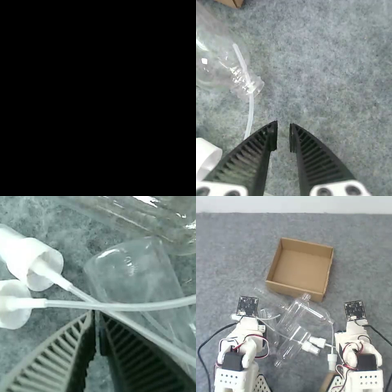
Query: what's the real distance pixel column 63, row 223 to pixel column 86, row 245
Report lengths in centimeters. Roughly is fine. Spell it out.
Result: two centimetres
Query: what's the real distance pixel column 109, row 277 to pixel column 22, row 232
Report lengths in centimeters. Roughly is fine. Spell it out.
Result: seven centimetres
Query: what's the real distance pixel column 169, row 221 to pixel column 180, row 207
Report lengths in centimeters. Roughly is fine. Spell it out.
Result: one centimetre
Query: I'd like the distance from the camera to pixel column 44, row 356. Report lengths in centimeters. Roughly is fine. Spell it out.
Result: ten centimetres
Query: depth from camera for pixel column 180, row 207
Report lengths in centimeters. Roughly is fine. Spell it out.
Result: sixteen centimetres
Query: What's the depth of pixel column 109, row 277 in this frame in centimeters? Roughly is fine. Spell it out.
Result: sixteen centimetres
